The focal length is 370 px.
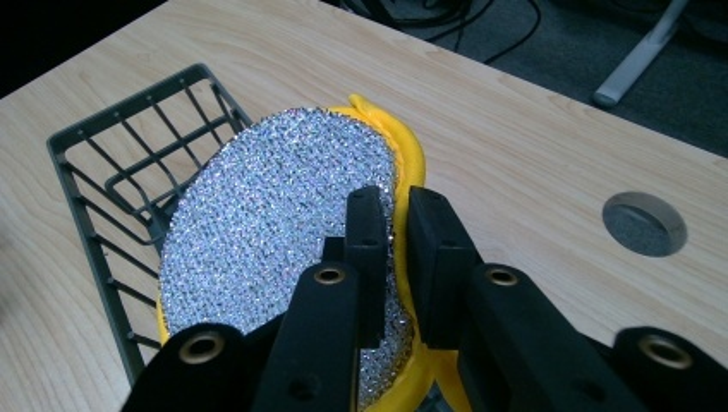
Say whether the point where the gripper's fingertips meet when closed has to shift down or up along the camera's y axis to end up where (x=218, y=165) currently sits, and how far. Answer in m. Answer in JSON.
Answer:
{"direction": "up", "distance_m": 0.021}

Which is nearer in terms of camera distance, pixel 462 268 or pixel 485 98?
pixel 462 268

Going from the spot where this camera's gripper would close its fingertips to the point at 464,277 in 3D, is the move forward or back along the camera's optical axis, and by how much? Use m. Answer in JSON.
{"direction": "back", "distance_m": 0.037}

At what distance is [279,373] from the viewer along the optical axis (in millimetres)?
51

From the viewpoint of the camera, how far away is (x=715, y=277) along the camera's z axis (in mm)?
223

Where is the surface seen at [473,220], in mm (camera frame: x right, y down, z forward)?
(76, 10, 258)

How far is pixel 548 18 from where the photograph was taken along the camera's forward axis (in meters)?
1.428

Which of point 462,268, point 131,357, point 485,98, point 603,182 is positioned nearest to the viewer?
point 462,268

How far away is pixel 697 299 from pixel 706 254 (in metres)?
0.033

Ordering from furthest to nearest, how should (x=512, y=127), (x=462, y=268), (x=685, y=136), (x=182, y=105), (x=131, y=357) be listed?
(x=685, y=136), (x=182, y=105), (x=512, y=127), (x=131, y=357), (x=462, y=268)

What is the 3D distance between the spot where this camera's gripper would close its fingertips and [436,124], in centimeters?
21.6

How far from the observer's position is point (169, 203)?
26.1cm

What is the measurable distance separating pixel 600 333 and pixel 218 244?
21.2 centimetres

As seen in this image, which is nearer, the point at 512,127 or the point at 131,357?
the point at 131,357

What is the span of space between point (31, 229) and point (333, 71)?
28.3 centimetres

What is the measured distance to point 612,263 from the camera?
0.765ft

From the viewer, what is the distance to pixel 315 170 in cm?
11.1

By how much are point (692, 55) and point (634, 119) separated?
396 millimetres

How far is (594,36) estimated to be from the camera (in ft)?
4.420

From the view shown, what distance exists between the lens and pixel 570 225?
0.249 metres

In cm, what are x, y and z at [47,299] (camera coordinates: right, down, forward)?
(-21.9, 6.5, 25.7)

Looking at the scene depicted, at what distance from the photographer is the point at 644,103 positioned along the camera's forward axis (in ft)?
3.824

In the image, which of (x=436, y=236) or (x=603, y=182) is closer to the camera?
(x=436, y=236)

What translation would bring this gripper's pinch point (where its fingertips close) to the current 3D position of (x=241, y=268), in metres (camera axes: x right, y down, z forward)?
(-0.046, 0.013, 0.003)

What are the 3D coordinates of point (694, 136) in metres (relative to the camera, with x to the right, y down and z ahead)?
(0.972, -0.203, 1.088)

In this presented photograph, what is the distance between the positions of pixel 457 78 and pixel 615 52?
1316 mm

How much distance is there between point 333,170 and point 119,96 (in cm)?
36.0
